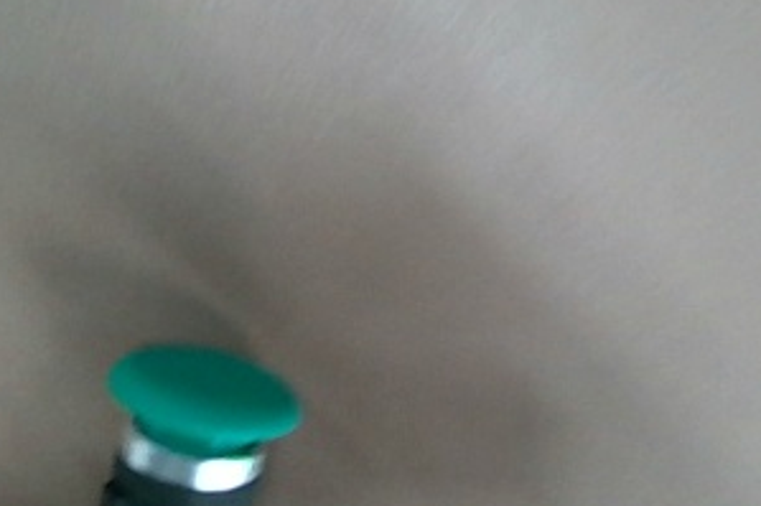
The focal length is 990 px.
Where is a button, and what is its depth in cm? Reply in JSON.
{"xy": [202, 405], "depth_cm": 19.7}
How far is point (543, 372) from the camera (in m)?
0.217
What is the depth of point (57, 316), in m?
0.217
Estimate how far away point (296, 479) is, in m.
0.223
